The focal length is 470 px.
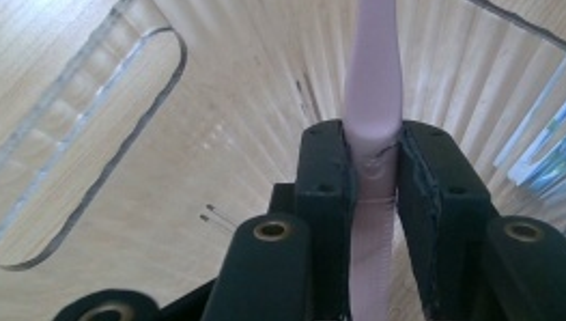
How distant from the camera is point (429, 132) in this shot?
10.0cm

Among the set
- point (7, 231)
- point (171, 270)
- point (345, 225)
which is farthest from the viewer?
point (7, 231)

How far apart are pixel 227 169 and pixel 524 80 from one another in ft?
0.424

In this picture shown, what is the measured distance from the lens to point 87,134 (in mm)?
220

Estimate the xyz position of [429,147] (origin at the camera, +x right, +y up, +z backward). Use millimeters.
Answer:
(30, 3, -94)

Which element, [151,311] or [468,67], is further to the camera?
[468,67]

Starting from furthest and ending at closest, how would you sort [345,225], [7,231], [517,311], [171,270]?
[7,231]
[171,270]
[345,225]
[517,311]

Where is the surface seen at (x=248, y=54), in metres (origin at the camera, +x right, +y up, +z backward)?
(-0.015, 0.048, -0.217)

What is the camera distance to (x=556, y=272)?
6.2 cm

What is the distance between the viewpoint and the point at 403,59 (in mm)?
199

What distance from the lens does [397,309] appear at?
0.164 metres

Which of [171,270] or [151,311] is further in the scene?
[171,270]

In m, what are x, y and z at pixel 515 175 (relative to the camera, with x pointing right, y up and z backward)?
(0.090, -0.006, -0.171)

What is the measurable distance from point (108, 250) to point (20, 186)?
0.054m

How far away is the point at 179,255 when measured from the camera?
191mm

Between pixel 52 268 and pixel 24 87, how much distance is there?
0.297 ft

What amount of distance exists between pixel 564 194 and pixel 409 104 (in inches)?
2.73

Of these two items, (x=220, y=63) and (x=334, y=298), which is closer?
(x=334, y=298)

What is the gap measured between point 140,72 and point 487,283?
0.627 ft

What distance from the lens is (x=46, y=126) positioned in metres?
0.227

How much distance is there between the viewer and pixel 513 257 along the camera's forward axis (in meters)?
0.066

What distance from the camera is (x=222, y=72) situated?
217mm

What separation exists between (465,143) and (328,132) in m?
0.099
